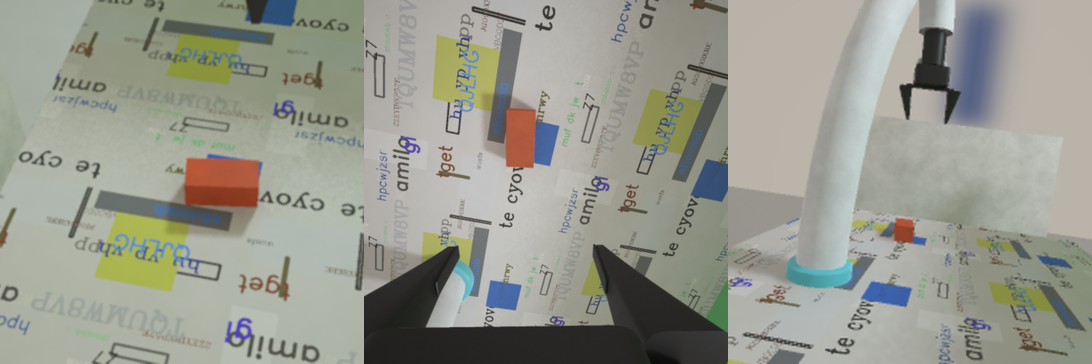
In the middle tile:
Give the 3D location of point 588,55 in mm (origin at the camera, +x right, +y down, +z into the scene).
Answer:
(56, -170, 328)

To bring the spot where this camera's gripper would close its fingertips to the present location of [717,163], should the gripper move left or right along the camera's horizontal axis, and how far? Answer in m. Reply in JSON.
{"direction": "right", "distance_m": 0.281}

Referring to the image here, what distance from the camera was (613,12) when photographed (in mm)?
312

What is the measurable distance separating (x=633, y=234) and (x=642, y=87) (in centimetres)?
23.7

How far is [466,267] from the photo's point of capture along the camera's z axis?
43.0 centimetres

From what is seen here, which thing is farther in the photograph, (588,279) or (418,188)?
(588,279)

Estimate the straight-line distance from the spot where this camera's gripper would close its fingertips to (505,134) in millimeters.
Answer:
254

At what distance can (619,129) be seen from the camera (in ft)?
1.189

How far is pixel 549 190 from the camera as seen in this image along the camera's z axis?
39.1 cm

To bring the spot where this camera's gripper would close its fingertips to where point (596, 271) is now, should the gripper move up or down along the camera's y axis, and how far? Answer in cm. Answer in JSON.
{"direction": "down", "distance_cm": 12.6}

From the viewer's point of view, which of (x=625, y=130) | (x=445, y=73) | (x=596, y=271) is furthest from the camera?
(x=596, y=271)

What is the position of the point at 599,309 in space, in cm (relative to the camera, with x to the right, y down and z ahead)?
(10.3, 24.9, 47.8)

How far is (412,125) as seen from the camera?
35.0 centimetres

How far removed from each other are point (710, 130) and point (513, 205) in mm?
324

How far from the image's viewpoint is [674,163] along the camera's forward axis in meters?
0.383

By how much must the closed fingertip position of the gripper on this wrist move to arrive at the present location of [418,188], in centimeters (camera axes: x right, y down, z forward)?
(-18.9, -2.7, 24.9)

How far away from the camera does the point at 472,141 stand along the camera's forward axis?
0.361m

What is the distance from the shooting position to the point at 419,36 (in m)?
0.314

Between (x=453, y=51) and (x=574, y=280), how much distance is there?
1.363 ft

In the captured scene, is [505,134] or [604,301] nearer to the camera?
[505,134]

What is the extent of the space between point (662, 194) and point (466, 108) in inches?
13.04

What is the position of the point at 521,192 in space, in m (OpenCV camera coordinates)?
(-0.039, 0.017, 0.391)

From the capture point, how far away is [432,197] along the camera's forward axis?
0.388 m

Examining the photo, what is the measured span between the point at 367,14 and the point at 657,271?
587mm

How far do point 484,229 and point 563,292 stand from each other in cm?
19.5

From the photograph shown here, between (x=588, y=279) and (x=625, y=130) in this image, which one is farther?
(x=588, y=279)

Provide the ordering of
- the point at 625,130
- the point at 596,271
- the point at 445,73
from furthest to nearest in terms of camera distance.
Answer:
1. the point at 596,271
2. the point at 625,130
3. the point at 445,73
